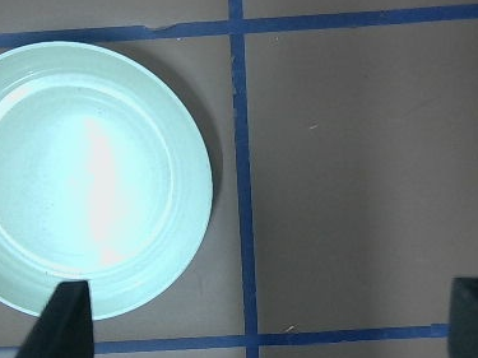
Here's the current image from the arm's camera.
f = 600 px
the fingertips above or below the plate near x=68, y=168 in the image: below
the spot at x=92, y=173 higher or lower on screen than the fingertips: higher
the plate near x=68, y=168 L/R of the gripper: left
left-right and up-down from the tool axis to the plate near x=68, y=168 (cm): left by 13 and down by 3
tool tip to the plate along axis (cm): 26
